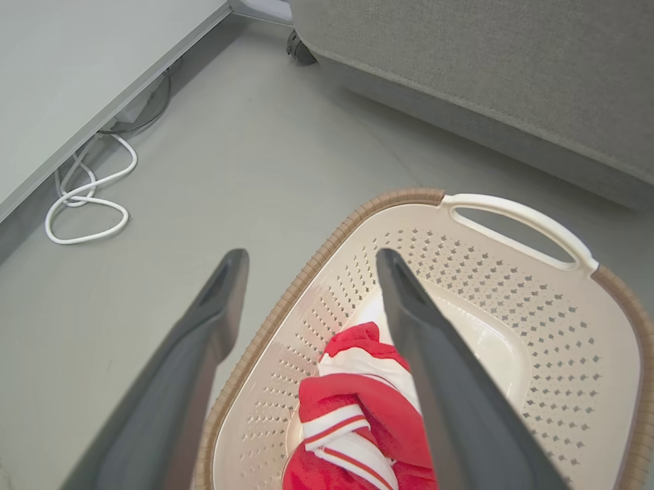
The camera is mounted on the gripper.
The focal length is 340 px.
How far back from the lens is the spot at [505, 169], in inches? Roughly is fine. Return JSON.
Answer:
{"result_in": 18}
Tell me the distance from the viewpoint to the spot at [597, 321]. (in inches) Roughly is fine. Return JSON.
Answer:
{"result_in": 10}
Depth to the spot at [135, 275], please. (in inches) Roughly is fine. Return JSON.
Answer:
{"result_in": 19}
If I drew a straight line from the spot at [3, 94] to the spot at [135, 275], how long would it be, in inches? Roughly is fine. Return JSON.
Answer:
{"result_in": 11}
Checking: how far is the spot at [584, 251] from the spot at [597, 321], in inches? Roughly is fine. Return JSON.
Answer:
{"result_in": 2}
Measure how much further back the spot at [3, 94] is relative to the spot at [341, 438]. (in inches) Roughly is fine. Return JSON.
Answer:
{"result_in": 7}
